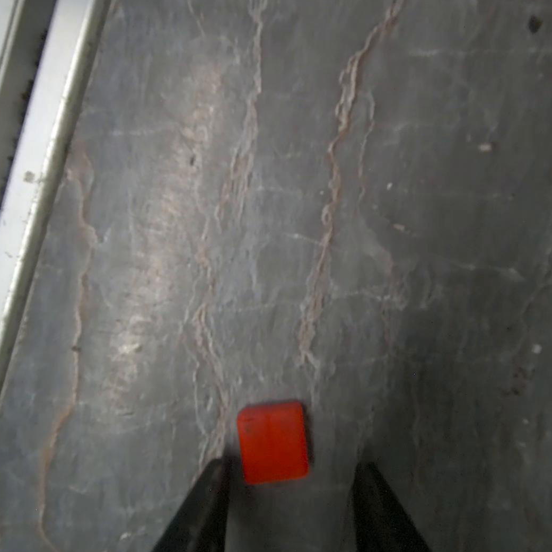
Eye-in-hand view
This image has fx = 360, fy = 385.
Jaw opening for the small red cap?
=> 1.8 centimeters.
What's the distance to the small red cap from the camera position?
=> 9.1 centimeters.
